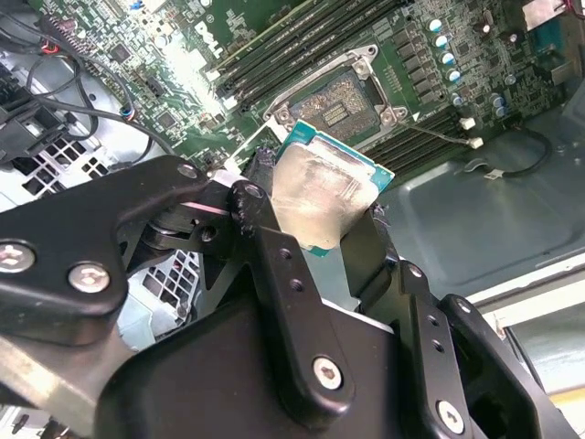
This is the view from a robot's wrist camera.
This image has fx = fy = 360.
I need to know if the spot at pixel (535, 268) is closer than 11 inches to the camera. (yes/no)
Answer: yes
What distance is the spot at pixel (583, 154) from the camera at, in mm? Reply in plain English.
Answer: From the lens, the spot at pixel (583, 154) is about 238 millimeters away.
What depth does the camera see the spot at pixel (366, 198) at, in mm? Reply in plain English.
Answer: Measured from the camera, the spot at pixel (366, 198) is 146 millimeters away.
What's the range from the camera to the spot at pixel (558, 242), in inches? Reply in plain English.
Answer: The spot at pixel (558, 242) has a depth from the camera of 8.2 inches.
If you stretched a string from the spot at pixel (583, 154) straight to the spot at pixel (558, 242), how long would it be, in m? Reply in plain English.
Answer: The straight-line distance between the spot at pixel (583, 154) and the spot at pixel (558, 242) is 0.075 meters.
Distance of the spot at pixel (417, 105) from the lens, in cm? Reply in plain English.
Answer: The spot at pixel (417, 105) is at a depth of 29.2 centimeters.
